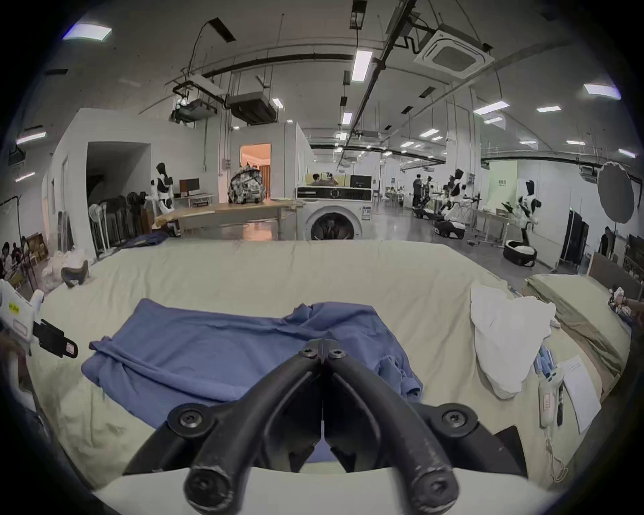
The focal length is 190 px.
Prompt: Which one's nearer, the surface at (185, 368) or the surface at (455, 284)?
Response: The surface at (185, 368)

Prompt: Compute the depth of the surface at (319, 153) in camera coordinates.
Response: 291.2 inches

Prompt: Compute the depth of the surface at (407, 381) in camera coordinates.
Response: 9.3 inches

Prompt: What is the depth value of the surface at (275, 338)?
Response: 13.5 inches

